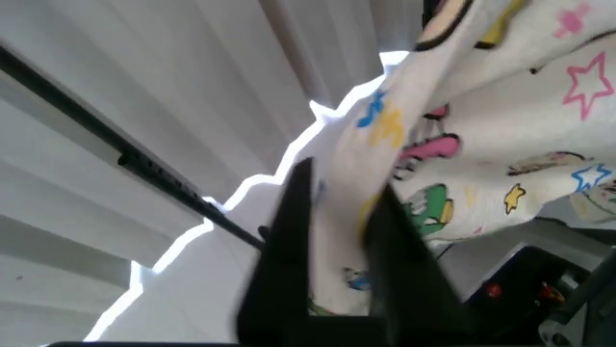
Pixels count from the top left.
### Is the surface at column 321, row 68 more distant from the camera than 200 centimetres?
nope

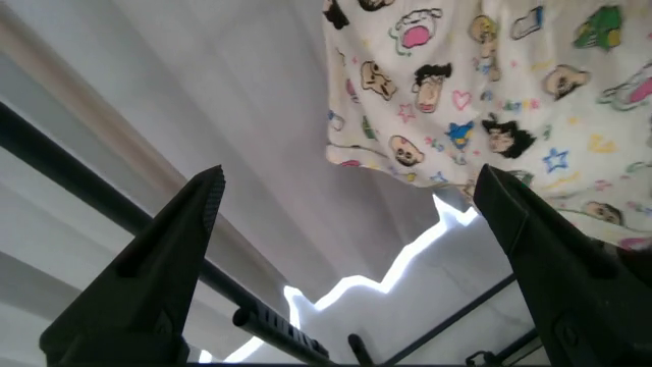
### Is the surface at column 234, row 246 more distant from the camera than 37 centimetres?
yep

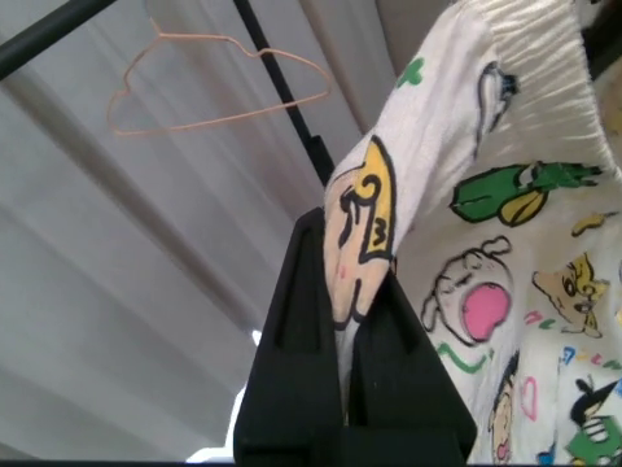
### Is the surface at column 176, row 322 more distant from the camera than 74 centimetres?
yep

